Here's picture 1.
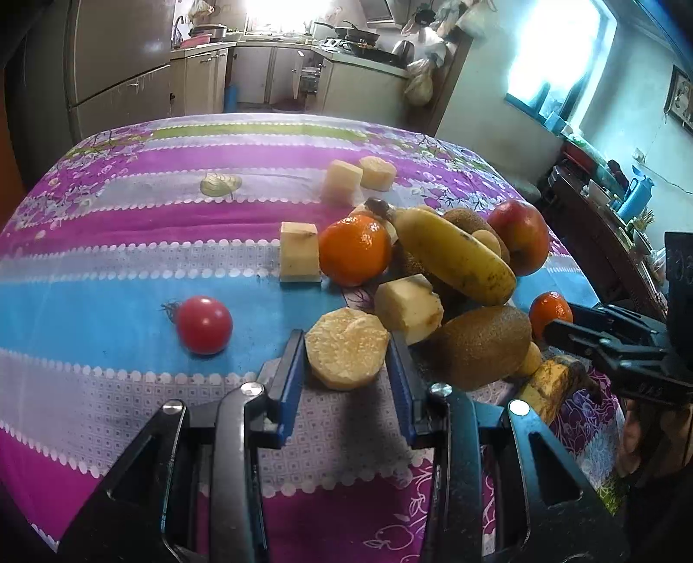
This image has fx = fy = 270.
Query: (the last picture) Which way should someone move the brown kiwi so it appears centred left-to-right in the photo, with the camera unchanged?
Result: Left
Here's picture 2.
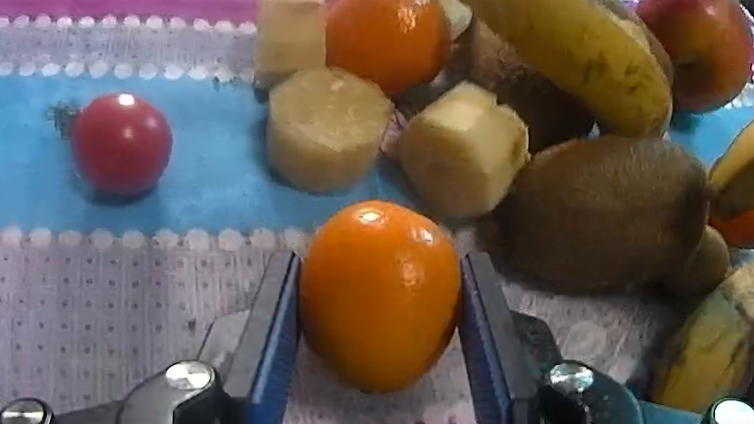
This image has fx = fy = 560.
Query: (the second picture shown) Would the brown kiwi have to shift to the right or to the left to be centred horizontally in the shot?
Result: Left
